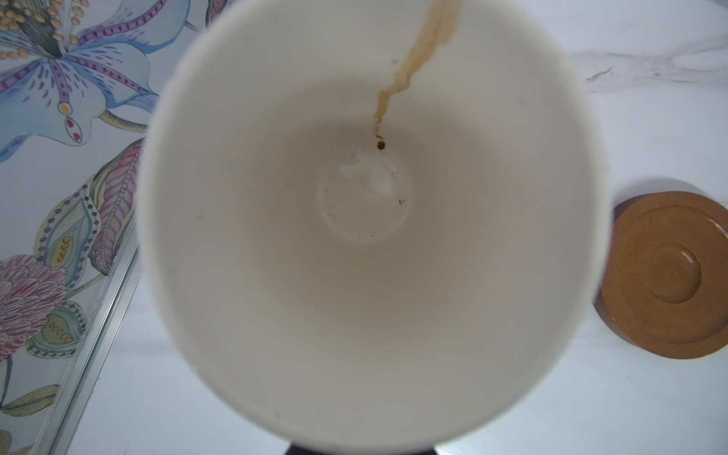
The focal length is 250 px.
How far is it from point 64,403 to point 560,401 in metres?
0.425

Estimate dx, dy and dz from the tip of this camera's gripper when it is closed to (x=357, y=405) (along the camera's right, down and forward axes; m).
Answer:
(0.000, -0.007, -0.029)

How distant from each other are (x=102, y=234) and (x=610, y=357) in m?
0.431

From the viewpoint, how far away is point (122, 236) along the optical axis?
0.252 metres

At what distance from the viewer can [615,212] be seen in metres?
0.186

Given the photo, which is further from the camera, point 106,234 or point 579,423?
point 106,234

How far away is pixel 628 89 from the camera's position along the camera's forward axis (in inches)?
7.64

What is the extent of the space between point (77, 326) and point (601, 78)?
50.0 centimetres

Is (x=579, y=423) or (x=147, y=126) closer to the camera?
(x=579, y=423)

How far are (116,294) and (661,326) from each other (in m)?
0.462

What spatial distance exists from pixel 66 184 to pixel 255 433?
227 mm

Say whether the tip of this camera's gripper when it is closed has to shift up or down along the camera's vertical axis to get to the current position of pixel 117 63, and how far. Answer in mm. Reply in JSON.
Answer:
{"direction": "up", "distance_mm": 162}

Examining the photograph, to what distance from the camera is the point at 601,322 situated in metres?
0.189

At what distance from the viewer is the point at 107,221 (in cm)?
23.3

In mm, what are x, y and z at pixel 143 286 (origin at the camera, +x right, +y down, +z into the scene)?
(-170, 47, 199)

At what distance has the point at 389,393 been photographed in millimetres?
67

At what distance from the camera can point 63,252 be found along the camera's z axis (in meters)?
0.208

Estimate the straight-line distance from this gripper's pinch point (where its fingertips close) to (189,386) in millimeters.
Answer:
180

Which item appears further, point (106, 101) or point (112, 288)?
point (112, 288)

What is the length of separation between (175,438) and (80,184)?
0.656 feet

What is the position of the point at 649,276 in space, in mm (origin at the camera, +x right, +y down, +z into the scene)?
(207, 37, 182)

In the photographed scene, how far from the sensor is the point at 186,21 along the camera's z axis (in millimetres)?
226

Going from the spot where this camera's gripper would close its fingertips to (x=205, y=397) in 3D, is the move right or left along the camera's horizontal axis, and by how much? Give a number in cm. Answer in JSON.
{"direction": "left", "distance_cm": 11.8}

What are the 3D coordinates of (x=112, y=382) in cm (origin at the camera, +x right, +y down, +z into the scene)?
(-19.3, 11.8, 19.9)

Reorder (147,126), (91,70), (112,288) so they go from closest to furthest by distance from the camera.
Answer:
(91,70) → (147,126) → (112,288)

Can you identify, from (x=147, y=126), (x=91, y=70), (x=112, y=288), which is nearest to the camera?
(x=91, y=70)

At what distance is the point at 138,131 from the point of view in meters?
0.226
